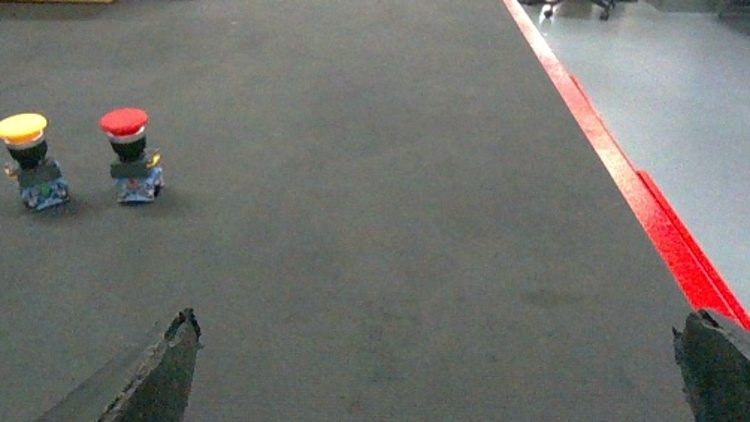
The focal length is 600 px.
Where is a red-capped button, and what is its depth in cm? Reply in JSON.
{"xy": [121, 123], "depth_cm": 49.5}
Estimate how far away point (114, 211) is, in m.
0.52
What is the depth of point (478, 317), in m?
0.41
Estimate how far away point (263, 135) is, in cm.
66.2
